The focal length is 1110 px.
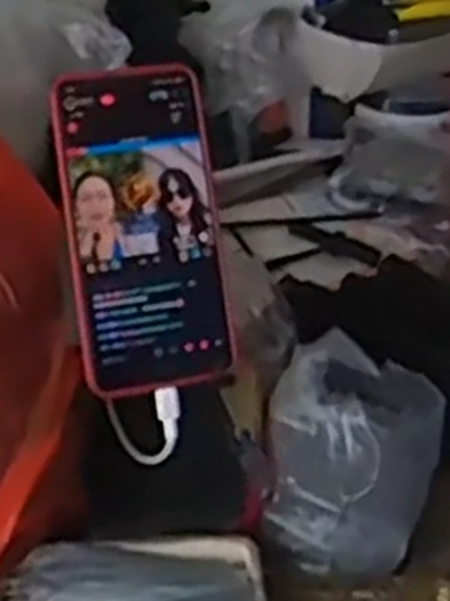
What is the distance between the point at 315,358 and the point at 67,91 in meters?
0.20

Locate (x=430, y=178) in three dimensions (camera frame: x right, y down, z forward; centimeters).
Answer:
(16.1, -9.5, 86.5)

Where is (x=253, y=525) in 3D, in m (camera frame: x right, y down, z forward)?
(0.016, 0.116, 0.605)

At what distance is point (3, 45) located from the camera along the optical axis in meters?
0.78

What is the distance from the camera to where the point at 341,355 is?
2.183ft

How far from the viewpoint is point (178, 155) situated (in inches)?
22.78

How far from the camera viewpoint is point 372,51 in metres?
0.84

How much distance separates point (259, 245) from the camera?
2.746 feet

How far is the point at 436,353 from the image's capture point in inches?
27.88

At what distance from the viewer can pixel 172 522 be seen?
0.59 meters

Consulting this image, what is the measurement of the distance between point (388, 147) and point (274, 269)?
0.470 feet

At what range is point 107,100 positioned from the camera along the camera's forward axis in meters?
0.57

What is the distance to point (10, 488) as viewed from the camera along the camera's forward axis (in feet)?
1.74

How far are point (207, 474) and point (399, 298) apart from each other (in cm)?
21.9

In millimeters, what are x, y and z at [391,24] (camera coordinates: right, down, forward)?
(134, -221, 874)

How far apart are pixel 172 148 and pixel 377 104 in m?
0.38
